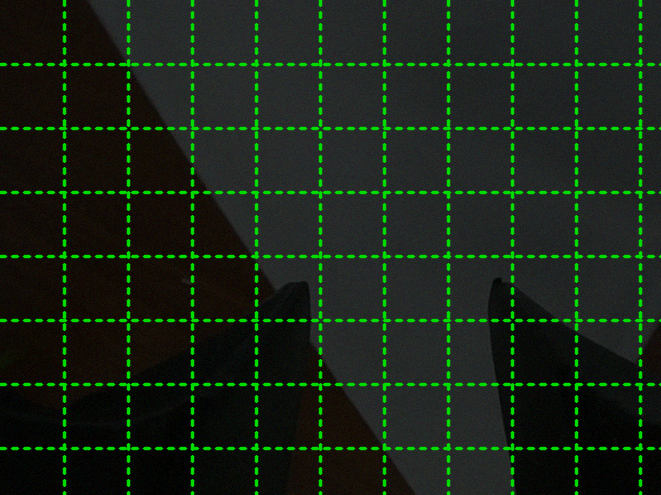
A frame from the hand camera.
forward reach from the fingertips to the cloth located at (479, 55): 8.0 centimeters.
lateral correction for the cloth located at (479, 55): Right.
